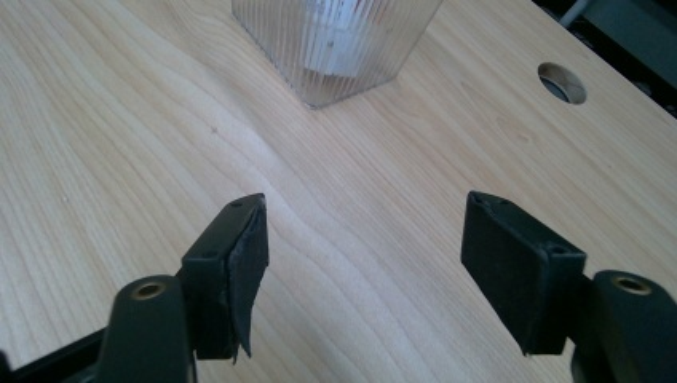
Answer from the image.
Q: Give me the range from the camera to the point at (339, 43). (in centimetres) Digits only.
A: 17.3
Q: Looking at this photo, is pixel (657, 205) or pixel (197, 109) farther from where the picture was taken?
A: pixel (657, 205)
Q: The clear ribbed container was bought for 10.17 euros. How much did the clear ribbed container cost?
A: The clear ribbed container cost 10.17 euros.
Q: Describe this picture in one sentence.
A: A robot gripper's two open jaws are held over a wood-grain tabletop, with a clear ribbed plastic container near the top and a round hole in the table at the upper right.
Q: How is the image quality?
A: Slightly soft and grainy.
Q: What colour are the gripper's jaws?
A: The gripper's jaws are black.
